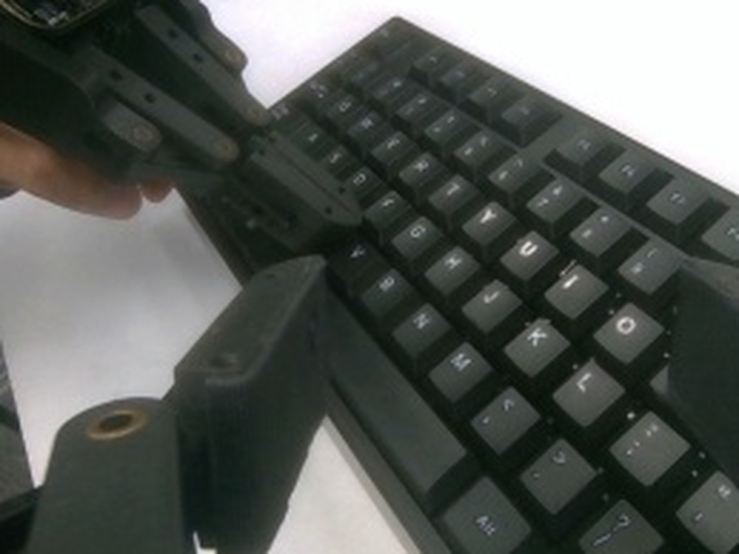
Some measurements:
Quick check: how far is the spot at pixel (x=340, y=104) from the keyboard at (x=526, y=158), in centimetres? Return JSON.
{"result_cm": 9}
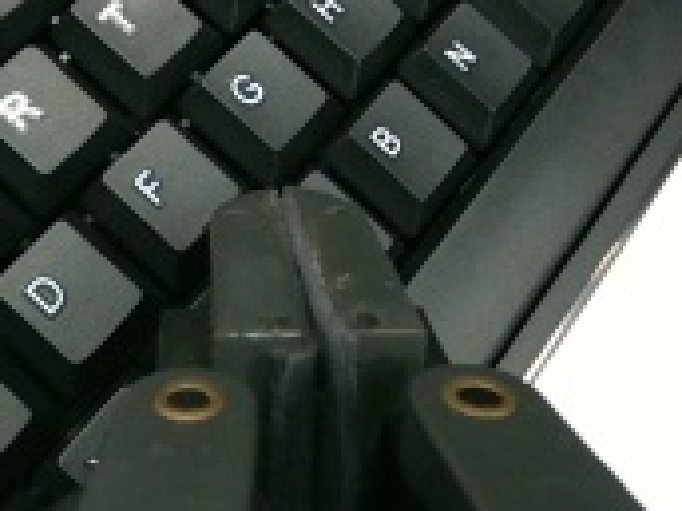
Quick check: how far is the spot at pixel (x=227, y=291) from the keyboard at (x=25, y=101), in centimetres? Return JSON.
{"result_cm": 4}
